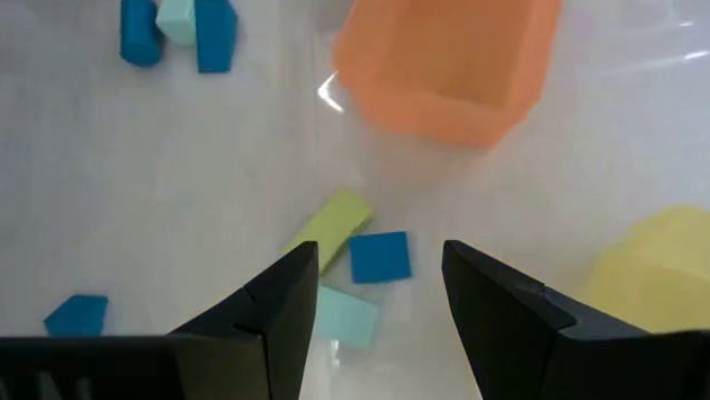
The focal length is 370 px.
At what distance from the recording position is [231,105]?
0.317m

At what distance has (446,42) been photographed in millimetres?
300

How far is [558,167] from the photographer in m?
0.259

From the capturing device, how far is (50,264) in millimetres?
295

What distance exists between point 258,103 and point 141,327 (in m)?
0.197

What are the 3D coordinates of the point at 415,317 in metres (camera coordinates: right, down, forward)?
(0.040, 0.078, 0.243)

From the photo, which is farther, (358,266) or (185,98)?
(185,98)

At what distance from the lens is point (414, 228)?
261mm

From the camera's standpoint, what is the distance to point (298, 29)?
1.088ft

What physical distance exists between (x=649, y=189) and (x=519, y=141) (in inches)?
3.52

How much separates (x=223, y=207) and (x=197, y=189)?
0.029 meters

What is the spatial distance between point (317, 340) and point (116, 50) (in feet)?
1.115

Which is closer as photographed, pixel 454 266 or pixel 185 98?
pixel 454 266

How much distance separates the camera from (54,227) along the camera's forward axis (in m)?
0.306

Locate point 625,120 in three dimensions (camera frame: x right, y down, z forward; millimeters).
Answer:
(195, -57, 262)

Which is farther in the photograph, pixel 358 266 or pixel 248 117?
pixel 248 117

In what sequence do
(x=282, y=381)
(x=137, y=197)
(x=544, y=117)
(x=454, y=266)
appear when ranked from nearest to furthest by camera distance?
(x=282, y=381) → (x=454, y=266) → (x=544, y=117) → (x=137, y=197)

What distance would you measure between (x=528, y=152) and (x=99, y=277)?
1.116 feet

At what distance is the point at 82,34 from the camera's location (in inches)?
14.71

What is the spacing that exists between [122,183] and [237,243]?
123mm

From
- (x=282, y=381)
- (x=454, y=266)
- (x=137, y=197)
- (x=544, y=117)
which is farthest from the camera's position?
(x=137, y=197)

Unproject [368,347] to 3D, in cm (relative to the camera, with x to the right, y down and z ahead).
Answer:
(0.9, 9.5, 23.6)

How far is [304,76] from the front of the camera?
31.5cm
